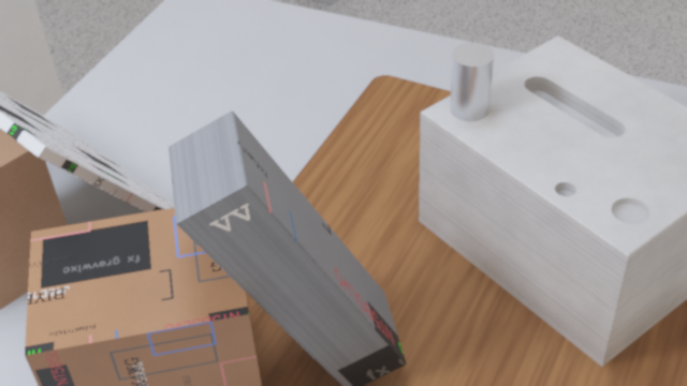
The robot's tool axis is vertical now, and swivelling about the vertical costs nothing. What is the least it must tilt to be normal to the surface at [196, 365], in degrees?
90

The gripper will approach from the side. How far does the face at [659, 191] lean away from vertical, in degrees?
90

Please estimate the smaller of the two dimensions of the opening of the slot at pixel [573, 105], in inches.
0.6

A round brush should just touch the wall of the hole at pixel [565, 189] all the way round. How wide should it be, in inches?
0.4

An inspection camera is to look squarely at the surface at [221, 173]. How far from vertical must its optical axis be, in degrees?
25

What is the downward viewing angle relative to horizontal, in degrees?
43

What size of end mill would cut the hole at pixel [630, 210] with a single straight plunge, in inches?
0.7

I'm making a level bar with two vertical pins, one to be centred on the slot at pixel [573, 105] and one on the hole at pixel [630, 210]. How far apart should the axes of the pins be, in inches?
3.0

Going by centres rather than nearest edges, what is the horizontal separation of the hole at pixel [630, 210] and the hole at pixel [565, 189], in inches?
1.2

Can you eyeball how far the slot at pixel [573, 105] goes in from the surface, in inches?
0.4

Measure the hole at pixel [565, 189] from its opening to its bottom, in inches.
0.2

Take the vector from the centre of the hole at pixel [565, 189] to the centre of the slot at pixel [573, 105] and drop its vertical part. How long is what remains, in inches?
2.4

